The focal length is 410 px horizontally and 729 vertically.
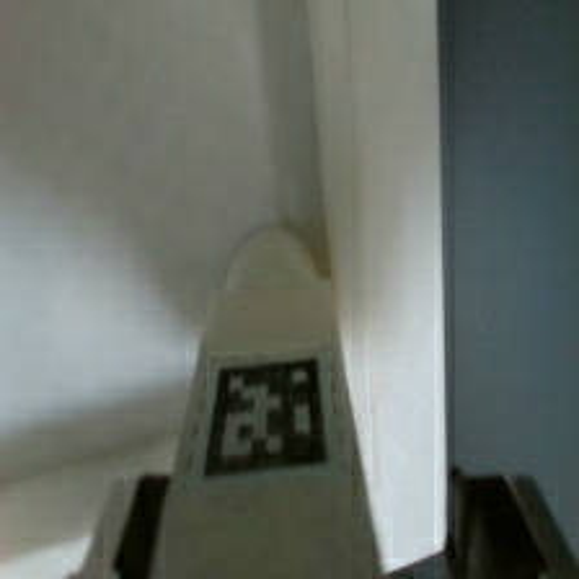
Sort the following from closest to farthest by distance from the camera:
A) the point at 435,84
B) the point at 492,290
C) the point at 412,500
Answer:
1. the point at 435,84
2. the point at 412,500
3. the point at 492,290

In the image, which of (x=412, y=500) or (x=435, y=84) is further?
(x=412, y=500)

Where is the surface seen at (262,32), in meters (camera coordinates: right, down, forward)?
(-0.009, -0.040, 0.114)

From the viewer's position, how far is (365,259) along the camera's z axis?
0.103 metres

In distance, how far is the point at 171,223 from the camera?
0.405ft

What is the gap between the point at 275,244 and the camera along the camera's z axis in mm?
118

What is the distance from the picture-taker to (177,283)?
0.417 ft

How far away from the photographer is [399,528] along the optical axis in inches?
4.74

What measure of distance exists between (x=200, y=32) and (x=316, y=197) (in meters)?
0.042

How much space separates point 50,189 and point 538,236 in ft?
0.502

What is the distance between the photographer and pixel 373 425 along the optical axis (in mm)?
112

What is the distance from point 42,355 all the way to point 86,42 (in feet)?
0.187

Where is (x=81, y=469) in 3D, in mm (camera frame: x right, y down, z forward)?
(-70, 34, 136)

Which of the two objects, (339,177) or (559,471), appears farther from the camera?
(559,471)

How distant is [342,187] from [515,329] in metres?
0.082

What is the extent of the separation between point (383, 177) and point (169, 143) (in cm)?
6.2

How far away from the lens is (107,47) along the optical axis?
0.371ft

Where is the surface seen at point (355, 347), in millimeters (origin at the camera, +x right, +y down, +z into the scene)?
(16, 9, 107)

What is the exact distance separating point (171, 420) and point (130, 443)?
0.048 feet

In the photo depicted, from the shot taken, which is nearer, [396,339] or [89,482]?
[396,339]

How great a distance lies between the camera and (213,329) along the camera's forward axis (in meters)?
0.085

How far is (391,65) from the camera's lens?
94 mm

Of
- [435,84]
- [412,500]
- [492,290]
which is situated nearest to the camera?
[435,84]
